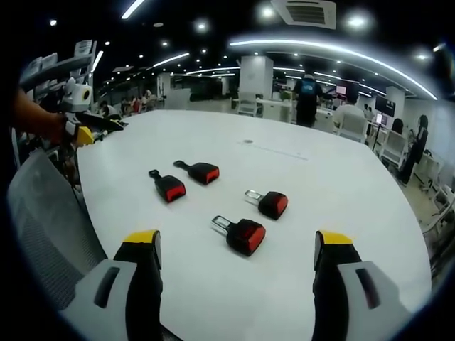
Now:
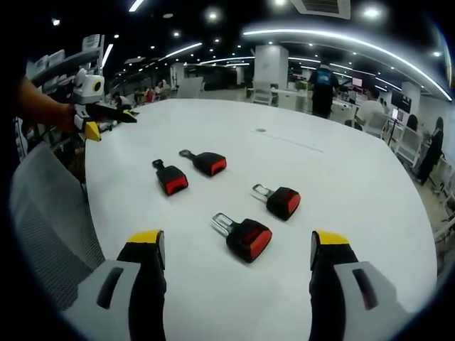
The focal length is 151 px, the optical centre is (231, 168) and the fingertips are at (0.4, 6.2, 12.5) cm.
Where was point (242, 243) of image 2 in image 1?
[241, 239]
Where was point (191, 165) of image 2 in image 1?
[186, 175]
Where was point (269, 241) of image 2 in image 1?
[264, 237]
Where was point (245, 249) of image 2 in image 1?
[244, 243]
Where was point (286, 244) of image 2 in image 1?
[279, 239]
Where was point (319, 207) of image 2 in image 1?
[306, 208]
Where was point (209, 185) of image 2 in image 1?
[204, 192]
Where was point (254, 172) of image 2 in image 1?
[244, 180]
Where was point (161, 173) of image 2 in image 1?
[159, 182]
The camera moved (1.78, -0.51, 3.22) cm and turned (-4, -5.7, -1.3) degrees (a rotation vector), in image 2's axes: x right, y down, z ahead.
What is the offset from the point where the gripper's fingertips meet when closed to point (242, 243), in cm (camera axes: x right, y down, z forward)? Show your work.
In image 1: (241, 239)
Lens distortion: too large to triangulate
Depth: about 16.6 cm
Right of the camera: about 1.3 cm
Down from the camera: about 9.2 cm
From the fingertips = (right, down, depth) - fingertips = (1.3, 9.2, 16.6) - (0.4, 6.2, 12.5) = (0.9, 3.0, 4.1) cm
Between the fingers? no
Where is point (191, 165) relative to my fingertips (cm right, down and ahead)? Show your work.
In image 1: (186, 175)
Lens distortion: too large to triangulate
Depth: about 36.4 cm
Right of the camera: about -9.9 cm
Down from the camera: about -0.6 cm
From the fingertips = (right, down, depth) - fingertips = (-9.9, -0.6, 36.4) - (0.4, 6.2, 12.5) = (-10.3, -6.8, 23.9) cm
Between the fingers? no
